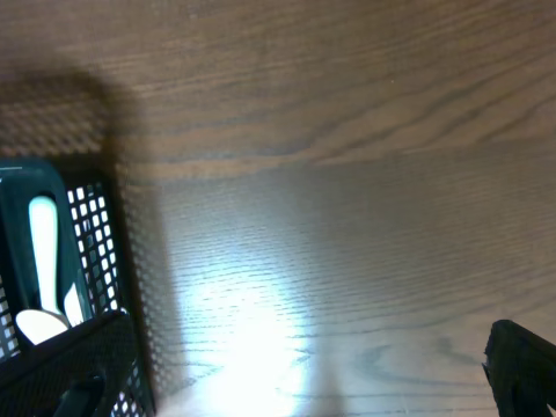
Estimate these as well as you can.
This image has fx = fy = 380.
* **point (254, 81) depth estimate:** 314 millimetres
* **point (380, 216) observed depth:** 330 millimetres
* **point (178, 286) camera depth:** 360 millimetres
